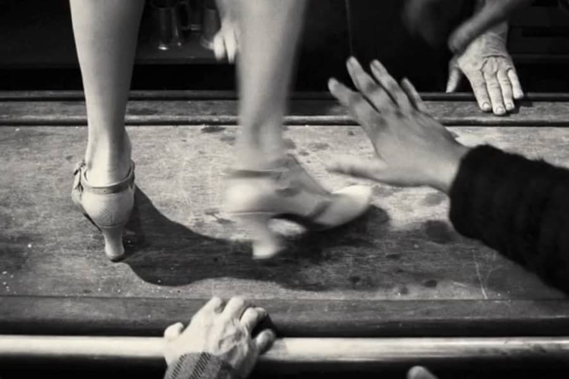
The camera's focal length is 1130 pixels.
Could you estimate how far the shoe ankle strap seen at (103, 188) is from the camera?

Roughly 1.59 m.

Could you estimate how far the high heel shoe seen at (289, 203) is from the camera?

Roughly 1.62 m.

